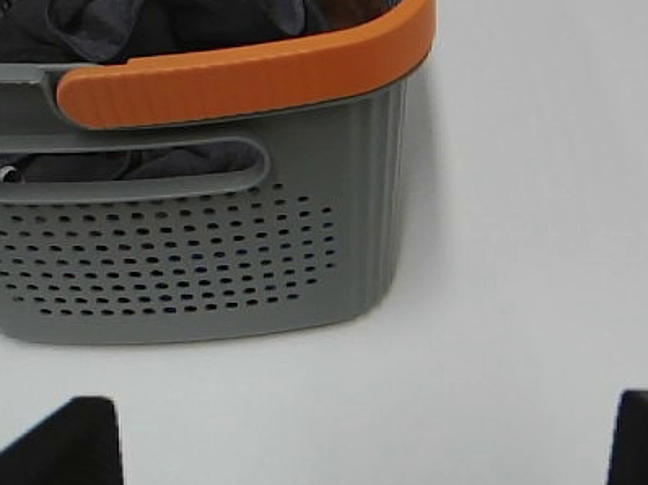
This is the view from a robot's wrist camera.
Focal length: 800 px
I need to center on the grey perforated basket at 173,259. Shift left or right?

left

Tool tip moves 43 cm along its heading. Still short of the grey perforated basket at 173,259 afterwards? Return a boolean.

false

